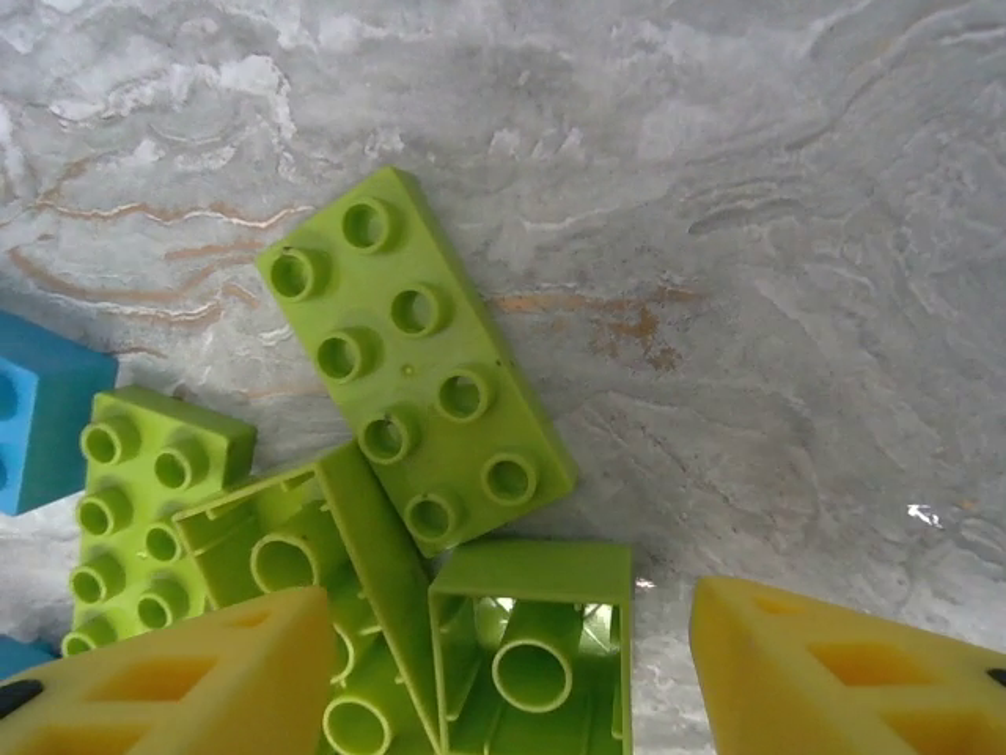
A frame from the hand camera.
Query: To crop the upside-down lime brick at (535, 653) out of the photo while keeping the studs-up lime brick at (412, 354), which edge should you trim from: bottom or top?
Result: bottom
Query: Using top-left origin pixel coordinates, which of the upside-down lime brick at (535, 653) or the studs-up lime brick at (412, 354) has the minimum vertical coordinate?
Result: the studs-up lime brick
